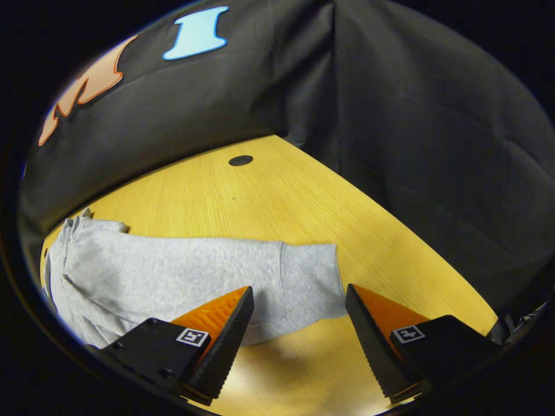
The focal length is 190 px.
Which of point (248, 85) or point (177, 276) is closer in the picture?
point (177, 276)

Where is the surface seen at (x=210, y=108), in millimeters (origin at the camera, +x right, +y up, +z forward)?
(-176, 282, 381)

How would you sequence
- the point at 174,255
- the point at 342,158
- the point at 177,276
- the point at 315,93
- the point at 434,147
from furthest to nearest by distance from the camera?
the point at 342,158
the point at 315,93
the point at 434,147
the point at 174,255
the point at 177,276

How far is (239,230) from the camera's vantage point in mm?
215

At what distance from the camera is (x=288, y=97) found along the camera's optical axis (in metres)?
0.462

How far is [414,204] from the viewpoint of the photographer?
415 millimetres

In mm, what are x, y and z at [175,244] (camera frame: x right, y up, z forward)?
(-129, -49, 203)

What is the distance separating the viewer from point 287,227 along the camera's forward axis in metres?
0.213

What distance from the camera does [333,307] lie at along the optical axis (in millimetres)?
132

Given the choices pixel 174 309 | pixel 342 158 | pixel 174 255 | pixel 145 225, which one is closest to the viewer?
pixel 174 309

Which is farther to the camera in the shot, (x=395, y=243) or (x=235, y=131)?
(x=235, y=131)

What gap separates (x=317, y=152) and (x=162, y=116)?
0.493 meters

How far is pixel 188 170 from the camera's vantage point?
36.1 centimetres

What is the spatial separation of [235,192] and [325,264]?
0.586ft

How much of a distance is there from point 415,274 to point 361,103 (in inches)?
20.72

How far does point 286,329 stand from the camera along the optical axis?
121 millimetres

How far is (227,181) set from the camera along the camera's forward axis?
30.3 centimetres

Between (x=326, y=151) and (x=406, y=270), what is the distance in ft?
1.752

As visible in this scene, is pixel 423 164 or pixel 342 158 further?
pixel 342 158

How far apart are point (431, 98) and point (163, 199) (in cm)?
63.3

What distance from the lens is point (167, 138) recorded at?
37.8 cm

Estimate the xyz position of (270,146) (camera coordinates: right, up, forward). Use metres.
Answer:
(-0.020, 0.165, 0.417)

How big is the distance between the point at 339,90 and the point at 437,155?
1.230 feet
